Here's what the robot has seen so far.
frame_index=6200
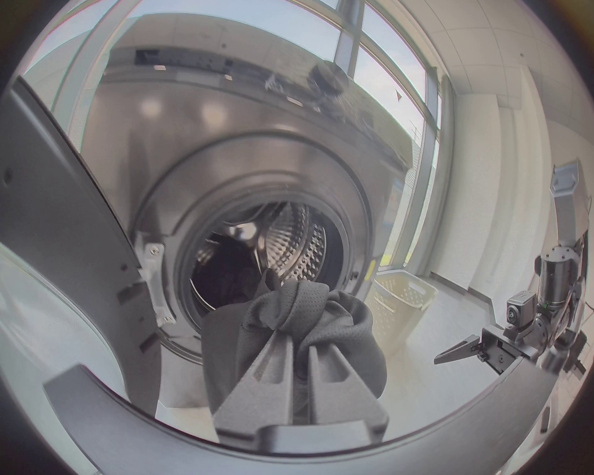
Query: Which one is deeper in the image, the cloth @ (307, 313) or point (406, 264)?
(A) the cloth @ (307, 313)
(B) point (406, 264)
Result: B
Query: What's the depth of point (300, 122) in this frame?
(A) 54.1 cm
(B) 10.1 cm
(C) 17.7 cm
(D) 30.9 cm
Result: C
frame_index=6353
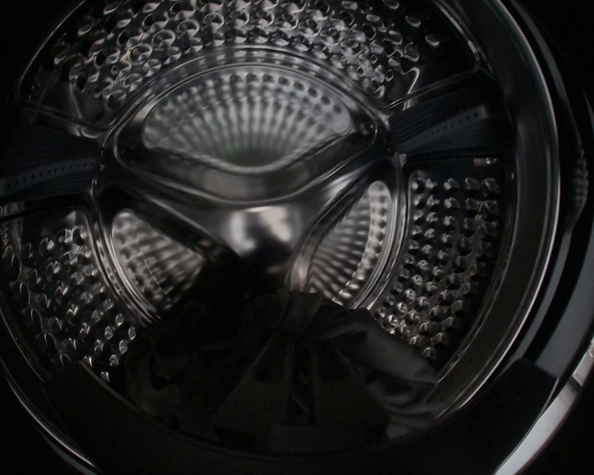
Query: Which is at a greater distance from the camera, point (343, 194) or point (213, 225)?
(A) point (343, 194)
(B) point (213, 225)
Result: A
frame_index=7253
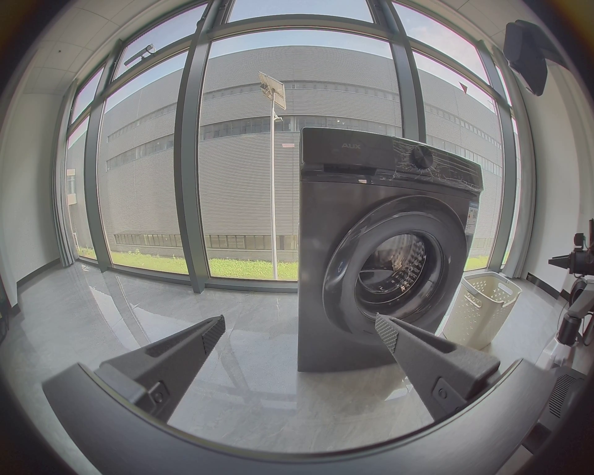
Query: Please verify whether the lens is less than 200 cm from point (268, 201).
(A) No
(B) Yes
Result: B
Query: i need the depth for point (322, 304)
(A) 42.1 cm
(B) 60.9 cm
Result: A
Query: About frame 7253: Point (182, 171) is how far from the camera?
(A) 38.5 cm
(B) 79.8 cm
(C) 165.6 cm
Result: B
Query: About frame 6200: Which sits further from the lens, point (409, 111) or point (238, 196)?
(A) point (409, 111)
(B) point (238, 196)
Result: A
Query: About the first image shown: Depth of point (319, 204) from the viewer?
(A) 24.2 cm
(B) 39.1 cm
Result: A
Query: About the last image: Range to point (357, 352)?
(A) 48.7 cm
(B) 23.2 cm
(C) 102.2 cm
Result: A
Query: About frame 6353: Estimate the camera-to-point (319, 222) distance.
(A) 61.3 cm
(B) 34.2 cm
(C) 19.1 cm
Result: C
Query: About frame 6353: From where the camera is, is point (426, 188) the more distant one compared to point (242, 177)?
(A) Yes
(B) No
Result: A
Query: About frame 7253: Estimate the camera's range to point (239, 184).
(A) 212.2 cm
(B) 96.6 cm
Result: B
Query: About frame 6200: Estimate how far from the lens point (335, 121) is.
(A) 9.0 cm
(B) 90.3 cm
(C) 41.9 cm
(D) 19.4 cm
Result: D
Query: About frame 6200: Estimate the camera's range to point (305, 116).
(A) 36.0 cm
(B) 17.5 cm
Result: B
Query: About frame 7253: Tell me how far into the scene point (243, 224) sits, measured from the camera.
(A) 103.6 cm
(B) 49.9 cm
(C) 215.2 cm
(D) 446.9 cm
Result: A
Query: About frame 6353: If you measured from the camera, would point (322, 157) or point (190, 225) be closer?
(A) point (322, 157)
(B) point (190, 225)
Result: B
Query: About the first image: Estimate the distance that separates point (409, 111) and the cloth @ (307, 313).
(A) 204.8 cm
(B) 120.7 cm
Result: A
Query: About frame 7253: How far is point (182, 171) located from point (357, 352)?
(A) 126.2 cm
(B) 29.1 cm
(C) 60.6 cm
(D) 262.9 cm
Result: A
